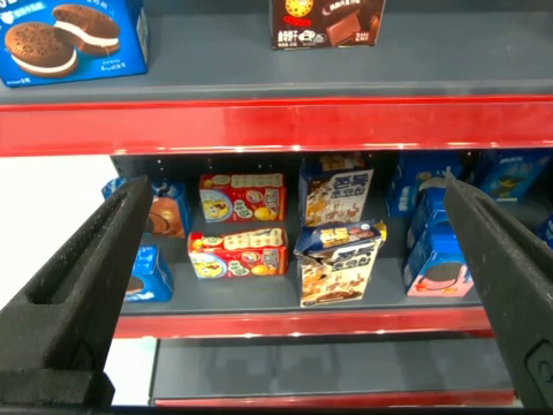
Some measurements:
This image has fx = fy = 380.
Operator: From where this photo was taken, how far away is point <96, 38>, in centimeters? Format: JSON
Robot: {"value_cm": 28}
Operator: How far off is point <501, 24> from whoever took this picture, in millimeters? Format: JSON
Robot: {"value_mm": 349}
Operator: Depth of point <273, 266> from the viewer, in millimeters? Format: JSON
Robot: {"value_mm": 628}
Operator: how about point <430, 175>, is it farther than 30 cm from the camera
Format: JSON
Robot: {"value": true}
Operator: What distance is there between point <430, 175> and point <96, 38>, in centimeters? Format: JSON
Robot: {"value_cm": 57}
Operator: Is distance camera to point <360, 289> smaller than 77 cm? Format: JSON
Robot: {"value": true}
